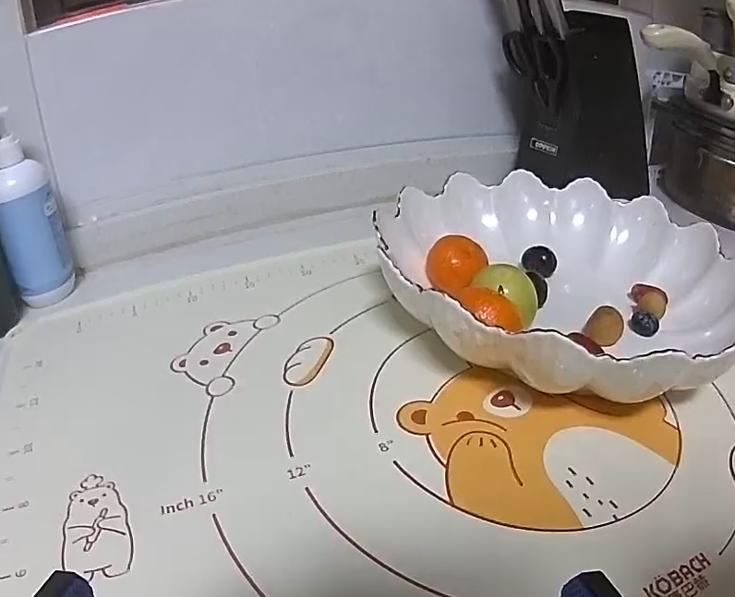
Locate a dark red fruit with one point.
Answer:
(585, 342)

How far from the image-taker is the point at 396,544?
0.815ft

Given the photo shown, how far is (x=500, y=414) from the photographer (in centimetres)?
32.9

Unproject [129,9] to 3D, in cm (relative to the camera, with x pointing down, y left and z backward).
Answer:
(-28.4, 21.1, -45.4)

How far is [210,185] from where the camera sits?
1.855 ft

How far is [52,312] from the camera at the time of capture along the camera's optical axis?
45.7 centimetres

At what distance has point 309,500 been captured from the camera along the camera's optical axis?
273mm

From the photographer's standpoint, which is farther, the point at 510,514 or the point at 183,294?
the point at 183,294

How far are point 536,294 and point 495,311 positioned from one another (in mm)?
65

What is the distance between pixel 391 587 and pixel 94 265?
0.449 meters

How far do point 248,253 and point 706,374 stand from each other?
15.90 inches

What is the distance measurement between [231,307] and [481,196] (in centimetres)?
23.7

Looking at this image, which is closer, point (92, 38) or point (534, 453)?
point (534, 453)

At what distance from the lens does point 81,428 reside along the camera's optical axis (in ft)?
1.056

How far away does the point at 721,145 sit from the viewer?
59.9cm

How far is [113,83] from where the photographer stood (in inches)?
18.84

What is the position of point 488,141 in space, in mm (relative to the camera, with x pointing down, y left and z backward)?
(-200, -151, -684)

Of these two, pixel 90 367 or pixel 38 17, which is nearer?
pixel 90 367
